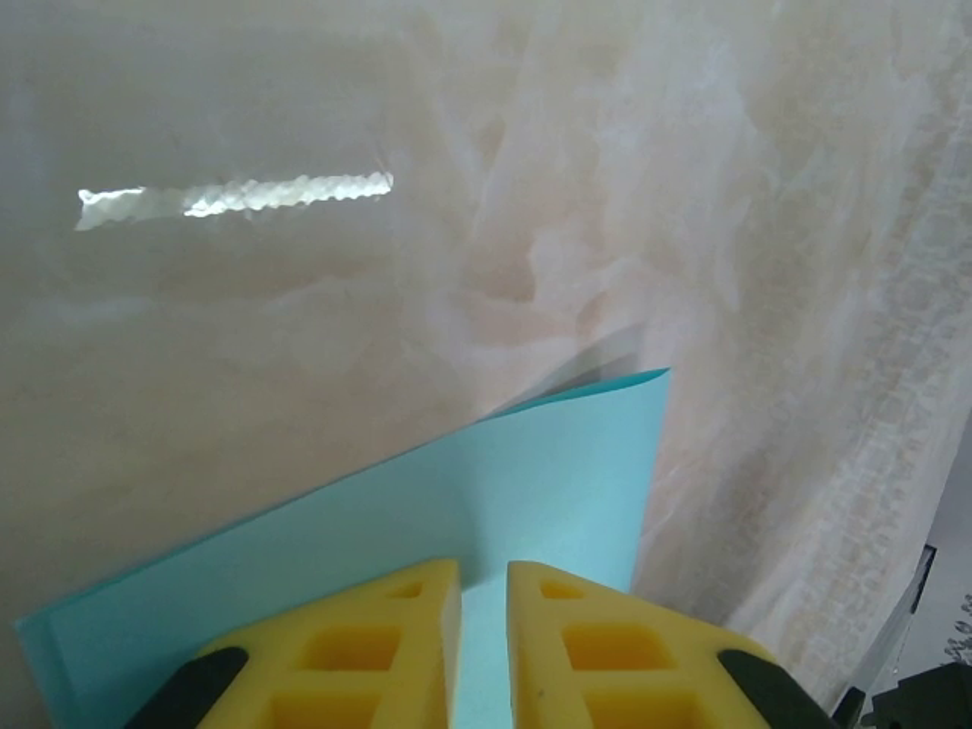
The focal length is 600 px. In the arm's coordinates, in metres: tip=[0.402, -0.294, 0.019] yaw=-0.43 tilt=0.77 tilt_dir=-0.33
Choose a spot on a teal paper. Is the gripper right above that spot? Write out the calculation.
Teal paper: pixel (541, 482)
Where the gripper would land: (470, 579)
Offset right in the image: about 0.016 m
Offset up in the image: about 0.012 m
Image right, in the arm's axes = (cos(yaw), sin(yaw)) = (cos(-0.43), sin(-0.43)) = (0.909, -0.417)
Image up, in the arm's axes = (-sin(yaw), cos(yaw)) = (0.417, 0.909)
Move = offset right * image right + offset up * image up = 0.016 * (0.909, -0.417) + 0.012 * (0.417, 0.909) = (0.020, 0.004) m
Target = tip + move = (0.402, -0.294) + (0.020, 0.004) = (0.422, -0.290) m
Distance to move = sqrt(0.020^2 + 0.004^2) = 0.02040 m
Lined up (within 0.02 m)? 0.02040 >= 0.02, so no
